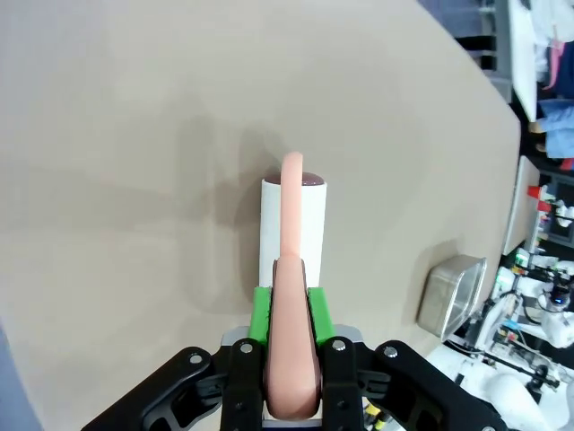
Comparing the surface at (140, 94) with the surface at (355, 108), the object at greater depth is the surface at (355, 108).
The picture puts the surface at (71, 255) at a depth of 157 mm.
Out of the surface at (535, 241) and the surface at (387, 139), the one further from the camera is the surface at (535, 241).
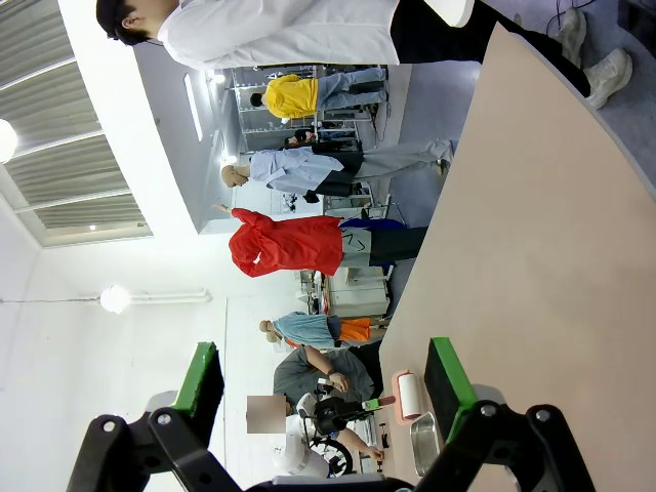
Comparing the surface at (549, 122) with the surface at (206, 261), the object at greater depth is the surface at (206, 261).
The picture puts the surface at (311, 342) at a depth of 4668 mm.
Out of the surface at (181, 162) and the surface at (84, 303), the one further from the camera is the surface at (84, 303).
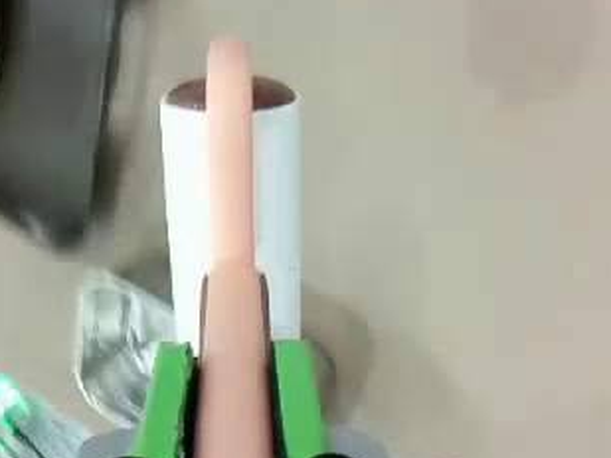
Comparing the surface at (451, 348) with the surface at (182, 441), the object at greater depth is the surface at (451, 348).
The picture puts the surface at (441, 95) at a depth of 376 mm.
